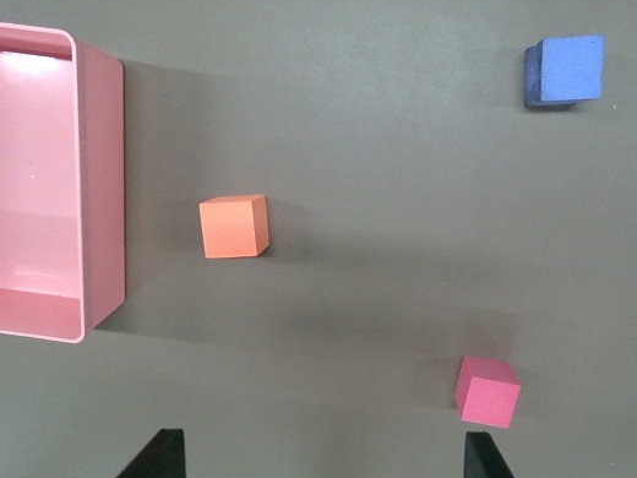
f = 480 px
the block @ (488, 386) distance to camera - 55.1 cm
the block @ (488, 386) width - 7.2 cm
